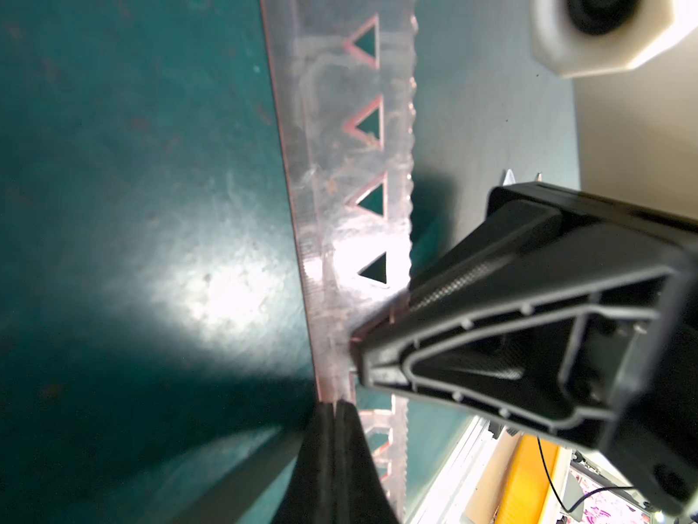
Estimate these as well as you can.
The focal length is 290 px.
In this picture, how far from the camera is the surface at <252, 314>? 6.6 cm
Say the depth of the surface at <349, 93>. 6.4 cm
Looking at this photo, would you say the surface at <472, 91> is nearer to the camera than the surface at <203, 473>? Answer yes or no. no
Of the surface at <350, 265> and the surface at <383, 434>, which has the smaller depth? the surface at <350, 265>
